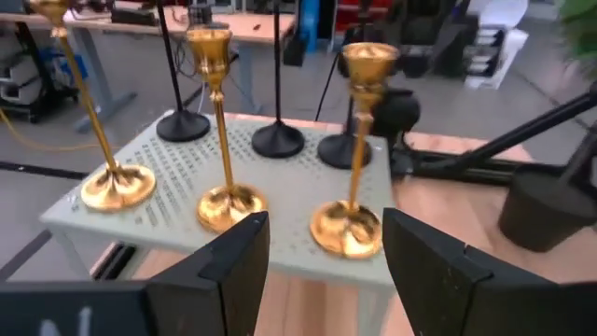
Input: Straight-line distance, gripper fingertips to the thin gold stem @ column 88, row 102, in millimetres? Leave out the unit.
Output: 251
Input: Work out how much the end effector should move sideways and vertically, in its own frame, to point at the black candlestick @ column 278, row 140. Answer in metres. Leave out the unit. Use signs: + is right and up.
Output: -0.039, -0.036
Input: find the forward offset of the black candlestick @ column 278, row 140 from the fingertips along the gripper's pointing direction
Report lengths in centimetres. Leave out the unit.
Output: 26.5
